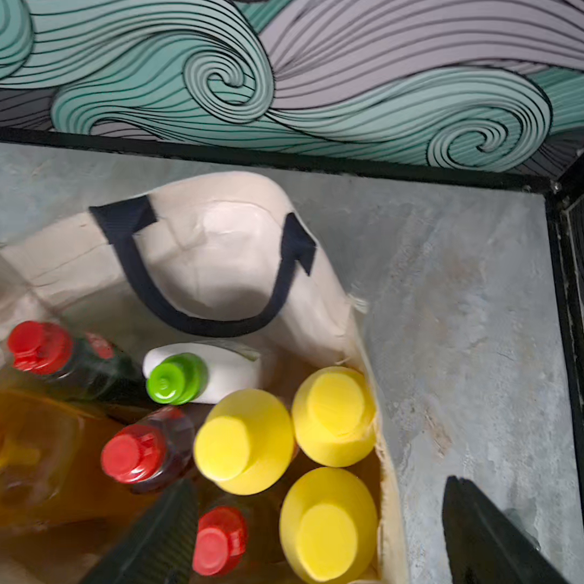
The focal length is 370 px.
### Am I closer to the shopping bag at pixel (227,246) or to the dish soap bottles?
the dish soap bottles

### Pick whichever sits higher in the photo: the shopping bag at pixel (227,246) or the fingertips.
the shopping bag at pixel (227,246)

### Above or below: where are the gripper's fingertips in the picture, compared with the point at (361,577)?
above

